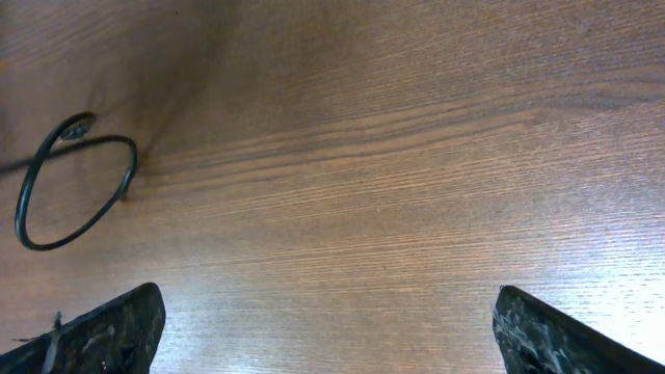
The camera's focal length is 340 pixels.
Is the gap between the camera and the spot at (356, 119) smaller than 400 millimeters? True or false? True
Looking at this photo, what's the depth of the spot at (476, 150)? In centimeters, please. 22.9
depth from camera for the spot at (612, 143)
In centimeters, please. 20.4
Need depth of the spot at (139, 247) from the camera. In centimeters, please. 33.4
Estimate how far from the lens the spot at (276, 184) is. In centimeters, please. 27.9
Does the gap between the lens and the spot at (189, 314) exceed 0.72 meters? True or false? False
